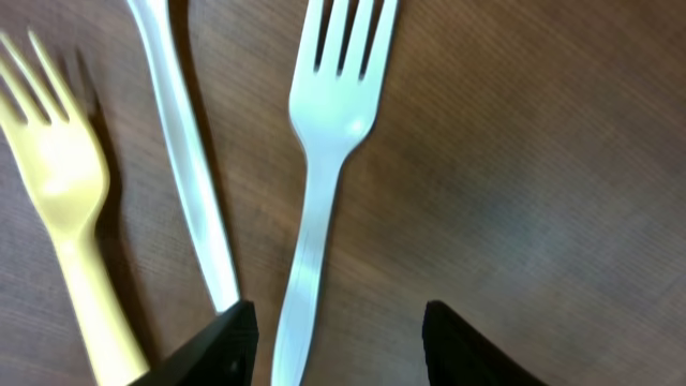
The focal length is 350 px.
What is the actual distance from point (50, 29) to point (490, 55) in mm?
132

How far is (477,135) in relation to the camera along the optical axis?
120mm

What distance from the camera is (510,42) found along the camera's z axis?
0.110m

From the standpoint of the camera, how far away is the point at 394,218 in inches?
5.00

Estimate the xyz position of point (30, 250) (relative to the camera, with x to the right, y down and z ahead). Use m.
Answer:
(-0.109, 0.020, 0.119)

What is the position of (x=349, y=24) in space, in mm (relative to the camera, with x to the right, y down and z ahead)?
(2, -51, 103)

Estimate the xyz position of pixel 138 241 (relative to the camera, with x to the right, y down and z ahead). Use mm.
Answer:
(-72, 17, 122)

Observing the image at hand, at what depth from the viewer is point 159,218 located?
0.120 meters

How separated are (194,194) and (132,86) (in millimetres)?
38

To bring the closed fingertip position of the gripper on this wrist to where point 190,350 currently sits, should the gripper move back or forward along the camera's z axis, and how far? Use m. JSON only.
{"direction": "back", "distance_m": 0.030}

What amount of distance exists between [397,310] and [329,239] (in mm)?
43

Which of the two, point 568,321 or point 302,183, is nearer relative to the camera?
point 302,183

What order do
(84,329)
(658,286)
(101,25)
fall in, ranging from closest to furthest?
(101,25) → (84,329) → (658,286)

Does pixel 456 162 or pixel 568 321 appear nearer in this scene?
pixel 456 162

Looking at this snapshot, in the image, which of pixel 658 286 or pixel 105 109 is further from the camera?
pixel 658 286

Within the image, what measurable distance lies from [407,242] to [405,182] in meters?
0.024

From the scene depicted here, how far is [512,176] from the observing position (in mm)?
126

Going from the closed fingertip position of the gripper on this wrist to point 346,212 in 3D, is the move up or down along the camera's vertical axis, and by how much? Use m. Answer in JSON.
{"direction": "up", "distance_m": 0.027}

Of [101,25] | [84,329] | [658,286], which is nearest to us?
[101,25]

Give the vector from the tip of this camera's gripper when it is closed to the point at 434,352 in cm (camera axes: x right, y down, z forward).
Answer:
(2.3, 0.5, -1.1)

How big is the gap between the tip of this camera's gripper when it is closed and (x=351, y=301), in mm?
43

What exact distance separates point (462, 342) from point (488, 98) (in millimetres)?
82

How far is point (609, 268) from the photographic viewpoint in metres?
0.143

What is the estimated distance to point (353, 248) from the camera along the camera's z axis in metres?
0.130

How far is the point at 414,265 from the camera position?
13.4 centimetres

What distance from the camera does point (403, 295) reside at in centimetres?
13.8

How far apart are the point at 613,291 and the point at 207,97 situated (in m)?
0.178
